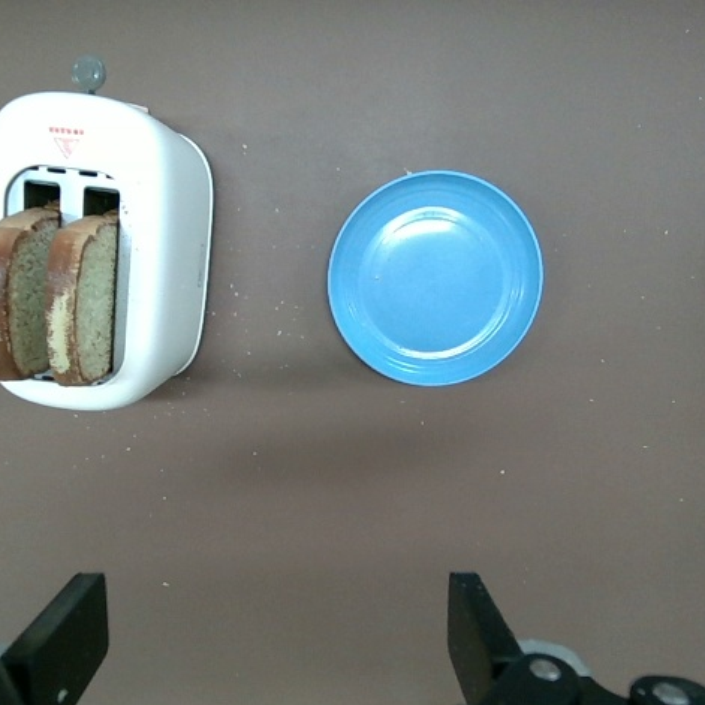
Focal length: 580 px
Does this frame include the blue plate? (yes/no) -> Yes.
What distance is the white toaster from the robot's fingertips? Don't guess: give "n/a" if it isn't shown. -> 31.0 cm.
